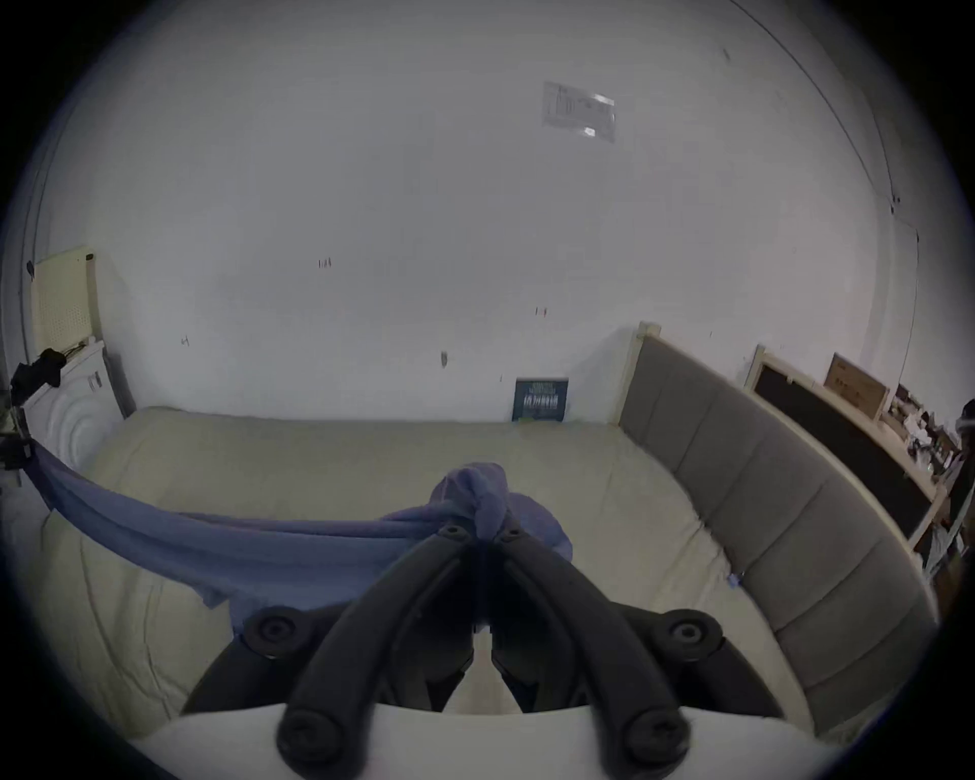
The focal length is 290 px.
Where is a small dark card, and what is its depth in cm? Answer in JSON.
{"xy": [540, 399], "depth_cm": 92.6}
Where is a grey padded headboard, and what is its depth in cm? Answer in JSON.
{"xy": [729, 459], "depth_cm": 44.2}
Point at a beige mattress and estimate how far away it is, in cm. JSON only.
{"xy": [604, 505], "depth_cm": 56.7}
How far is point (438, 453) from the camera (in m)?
0.713
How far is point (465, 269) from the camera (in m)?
0.720
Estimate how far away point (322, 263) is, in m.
0.648
